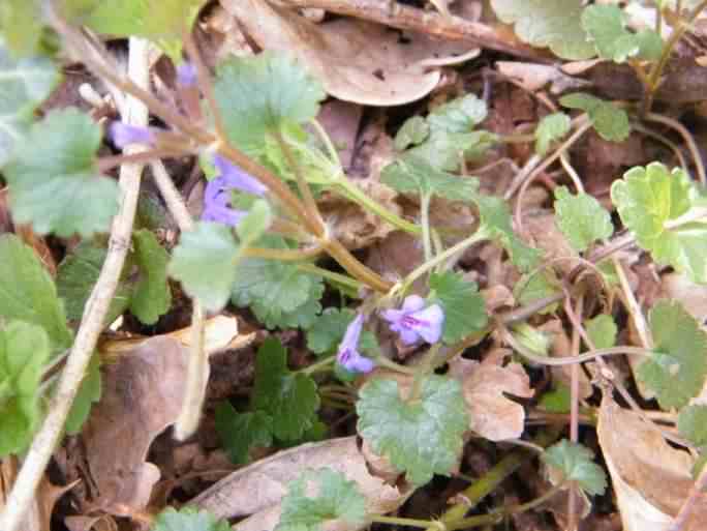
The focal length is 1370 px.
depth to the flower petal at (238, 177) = 28cm.
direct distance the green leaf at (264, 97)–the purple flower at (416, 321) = 6cm.
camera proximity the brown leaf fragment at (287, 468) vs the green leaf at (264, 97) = The green leaf.
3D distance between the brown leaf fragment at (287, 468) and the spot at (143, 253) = 6cm.
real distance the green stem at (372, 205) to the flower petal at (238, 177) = 5cm.
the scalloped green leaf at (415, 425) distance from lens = 31cm.
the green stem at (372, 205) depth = 32cm.
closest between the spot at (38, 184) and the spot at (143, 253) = The spot at (38, 184).
